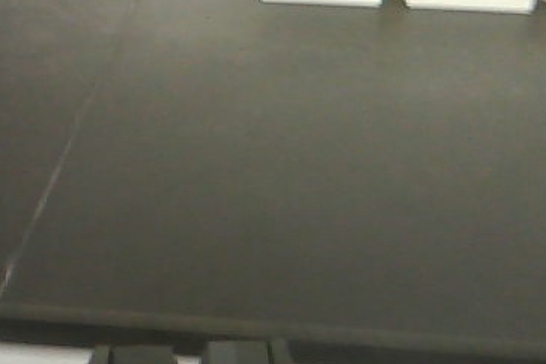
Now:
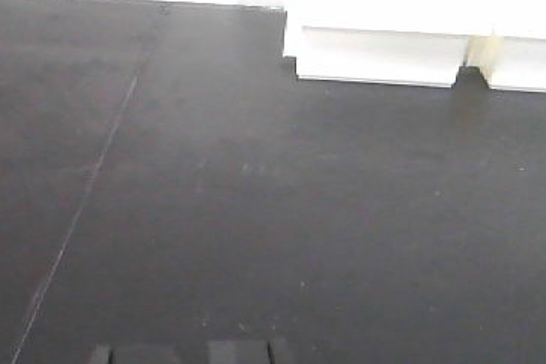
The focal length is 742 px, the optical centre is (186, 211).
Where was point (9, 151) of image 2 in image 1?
[44, 43]
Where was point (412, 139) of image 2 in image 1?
[344, 37]
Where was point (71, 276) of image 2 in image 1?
[98, 107]
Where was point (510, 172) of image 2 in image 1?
[413, 55]
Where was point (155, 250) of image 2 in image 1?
[155, 95]
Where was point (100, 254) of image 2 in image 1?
[117, 97]
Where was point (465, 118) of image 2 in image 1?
[386, 24]
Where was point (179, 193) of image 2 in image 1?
[171, 66]
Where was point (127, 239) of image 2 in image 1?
[135, 90]
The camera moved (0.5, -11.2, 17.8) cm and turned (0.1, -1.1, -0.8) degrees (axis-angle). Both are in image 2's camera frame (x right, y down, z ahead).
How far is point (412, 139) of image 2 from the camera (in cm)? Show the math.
Same point in image 1: (344, 37)
Lens distortion: small
Corrected for the turn = (344, 37) rotated by (-0.1, 1.1, 0.8) degrees = (361, 40)
Disparity in y = 40 - 139 = -99 px
Pixels from centre = 40 - 211 = -171 px
Depth = (focal length * move down - pixels from centre * move ahead) / disparity = (742 * (-11.2) - (-171) * 17.8) / (-99) = (-8310.4 - (-3043.8)) / (-99) = -5266.6 / (-99) = 53.2 cm
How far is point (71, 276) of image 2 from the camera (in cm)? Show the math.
Same point in image 1: (98, 107)
Lens distortion: small
Corrected for the turn = (98, 107) rotated by (-0.1, 1.1, 0.8) degrees = (114, 107)
Disparity in y = 107 - 276 = -169 px
Pixels from centre = 107 - 211 = -104 px
Depth = (focal length * move down - pixels from centre * move ahead) / disparity = (742 * (-11.2) - (-104) * 17.8) / (-169) = (-8310.4 - (-1851.2)) / (-169) = -6459.2 / (-169) = 38.2 cm
